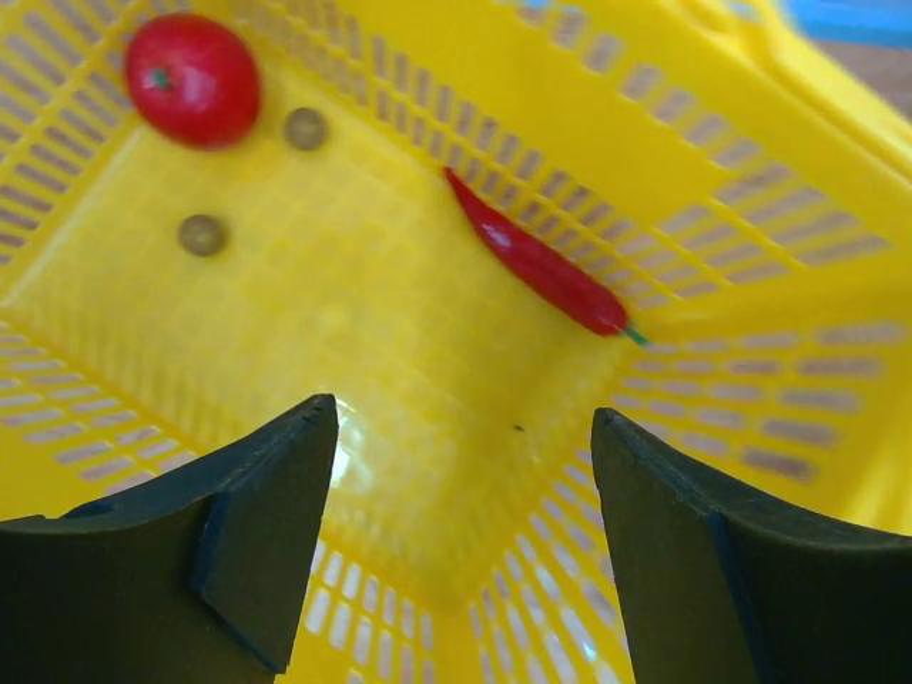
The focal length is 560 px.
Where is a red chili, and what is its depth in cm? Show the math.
Location: (533, 262)
Opposite edges: (461, 205), (639, 343)
Apparent size = √((639 - 461)² + (343 - 205)²) = 225 px
Physical size ≈ 15.7 cm
Depth = focal length × physical size / apparent size = 560 × 15.7 / 225 = 39.1 cm
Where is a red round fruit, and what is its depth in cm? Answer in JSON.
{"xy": [191, 70], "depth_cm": 31.7}
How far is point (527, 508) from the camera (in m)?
0.394
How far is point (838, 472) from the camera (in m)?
0.192
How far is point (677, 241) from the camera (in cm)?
29.1
